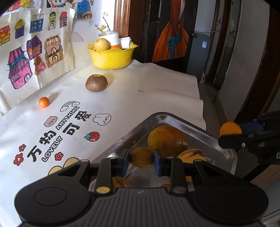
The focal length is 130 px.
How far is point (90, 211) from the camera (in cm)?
4.1
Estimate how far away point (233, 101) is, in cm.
107.1
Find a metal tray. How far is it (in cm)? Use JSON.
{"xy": [206, 138], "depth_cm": 24.0}
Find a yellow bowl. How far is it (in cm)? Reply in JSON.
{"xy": [112, 57], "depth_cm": 42.9}
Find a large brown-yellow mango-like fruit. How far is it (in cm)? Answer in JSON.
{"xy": [168, 139], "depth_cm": 19.1}
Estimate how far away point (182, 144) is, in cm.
19.3
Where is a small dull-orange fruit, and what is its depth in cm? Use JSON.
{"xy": [141, 157], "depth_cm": 14.1}
